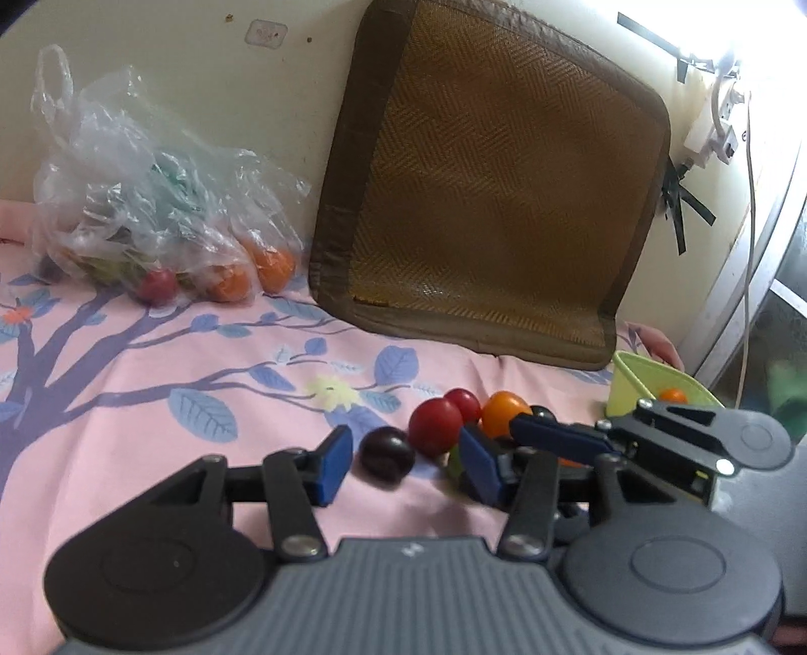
| the dark plum depth | 7 in. |
| width of the dark plum | 1 in. |
| nearer item, the red fruit vs the brown woven cushion | The red fruit. |
